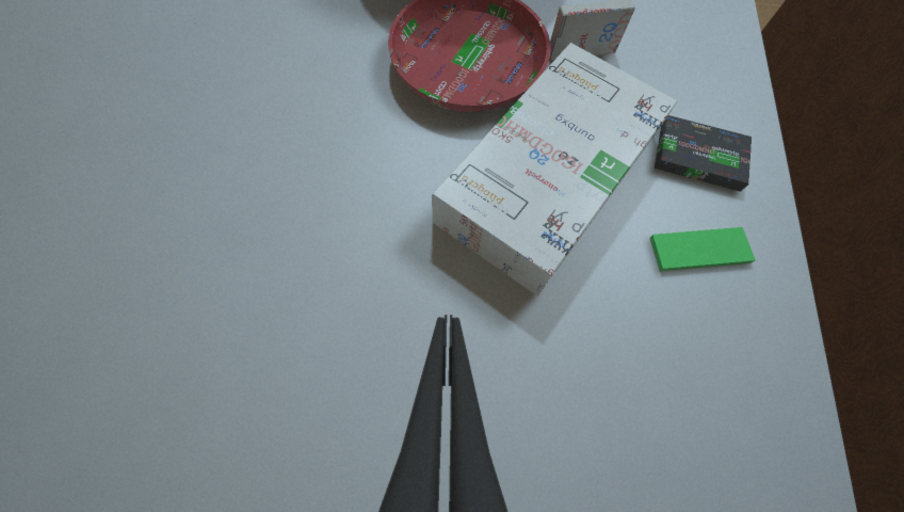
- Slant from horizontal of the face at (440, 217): 90°
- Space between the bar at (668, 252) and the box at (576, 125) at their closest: 1.7 inches
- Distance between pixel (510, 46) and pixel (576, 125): 5.2 inches
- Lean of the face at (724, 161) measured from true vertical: 90°
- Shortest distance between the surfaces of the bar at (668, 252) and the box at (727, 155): 1.4 inches
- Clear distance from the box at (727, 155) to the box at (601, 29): 3.4 inches
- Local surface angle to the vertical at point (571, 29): 0°
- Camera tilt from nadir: 23°
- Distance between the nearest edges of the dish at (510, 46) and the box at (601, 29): 0.2 inches
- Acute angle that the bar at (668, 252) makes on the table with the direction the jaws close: 7°
